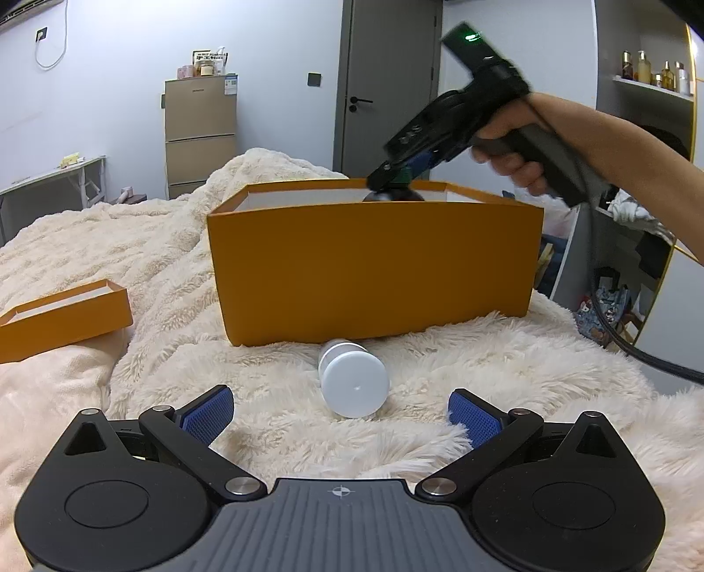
The segment joining the white-capped bottle at [354, 383] and the orange box lid at [62, 317] has a length of 363 mm.
The segment joining point [209, 147] and the fluffy cream blanket at [176, 308] has a length of 1503 mm.
The segment joining point [240, 167] and point [473, 164] has a length of 1673 mm.
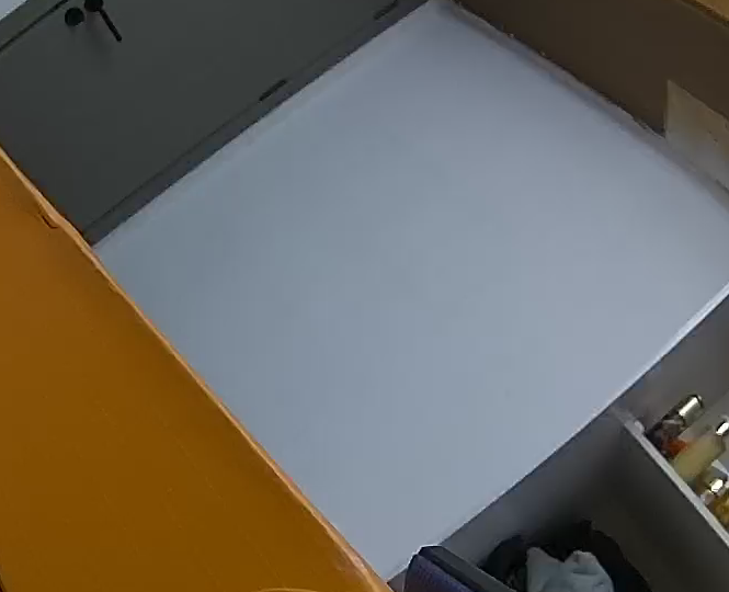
The segment joining point [215, 241] and point [514, 23] has a length of 1173 mm.
The segment joining point [423, 320] and point [333, 286] has a length of 273 mm.
The segment joining point [508, 87] and point [636, 524] has a length of 1378 mm.
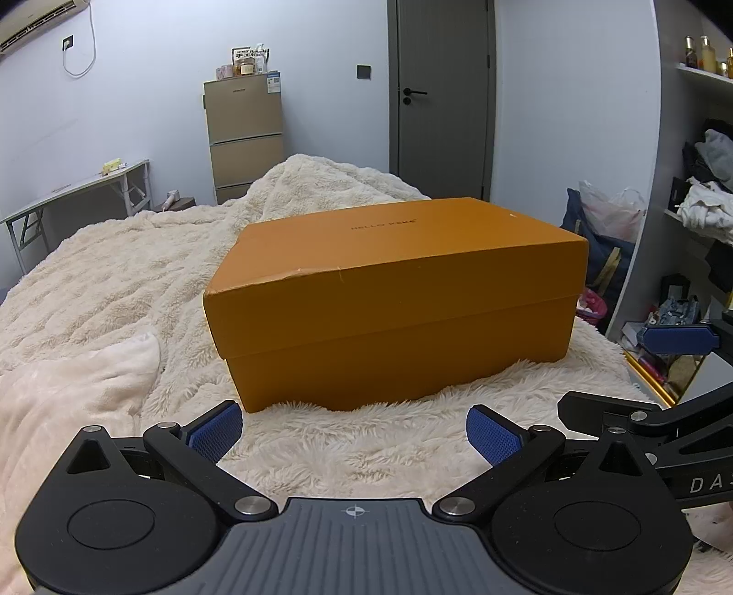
The segment joining the cream fluffy blanket at [138, 275] and the closed orange cardboard box at [395, 298] has a length of 766 mm.
The segment joining the grey door at [443, 92] and the tan fridge at [246, 133] has a length of 1315 mm.
The segment joining point [559, 145] and the folding table at [79, 188] has a length of 2655 mm.
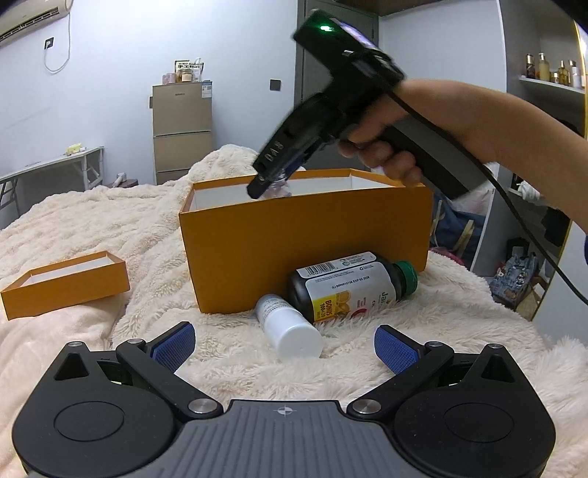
The segment joining the orange box lid at [64, 283] and the white bottle at [288, 327] has a length of 355 mm.
The segment joining the dark bottle at [348, 285] and point [512, 334] has a length of 153 mm.
The segment joining point [489, 131] and point [266, 293] has a length of 254 mm.
